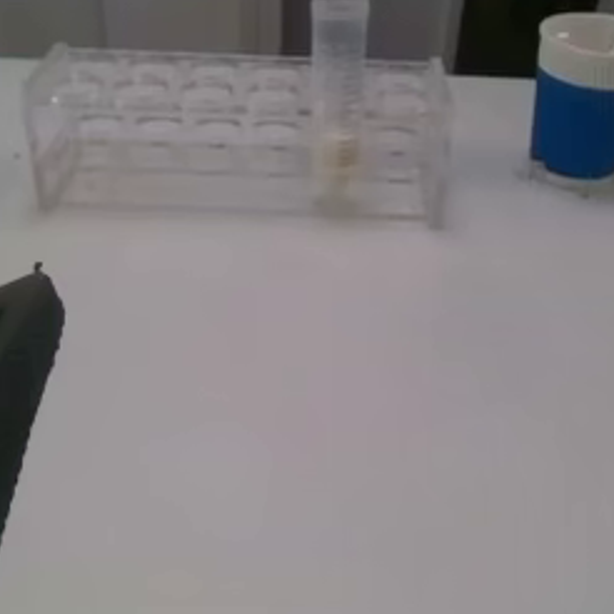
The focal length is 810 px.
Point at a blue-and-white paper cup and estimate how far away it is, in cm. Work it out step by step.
Location: (592, 83)
Edges: (595, 179), (607, 15)
Span in pixels = √((607 − 595)² + (179 − 15)²) = 164 px
Actual span ≈ 10.3 cm
Distance = focal length × actual span ÷ span in pixels = 810 × 10.3 ÷ 164 = 50.9 cm
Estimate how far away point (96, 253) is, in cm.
44.8
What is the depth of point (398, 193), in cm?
48.0
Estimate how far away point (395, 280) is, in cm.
43.5
